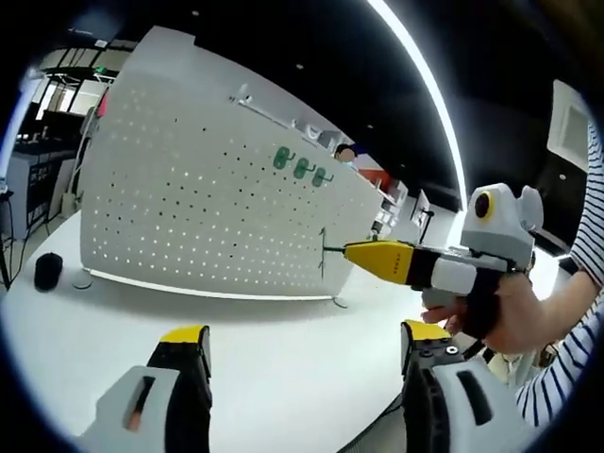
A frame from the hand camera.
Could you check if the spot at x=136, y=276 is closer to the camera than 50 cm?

yes

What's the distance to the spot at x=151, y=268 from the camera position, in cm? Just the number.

28.8

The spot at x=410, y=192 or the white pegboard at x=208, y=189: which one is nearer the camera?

white pegboard at x=208, y=189

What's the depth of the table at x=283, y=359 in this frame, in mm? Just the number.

296

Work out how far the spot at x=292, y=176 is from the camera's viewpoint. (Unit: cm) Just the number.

38.9

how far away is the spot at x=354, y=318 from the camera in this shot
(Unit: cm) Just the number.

53.8

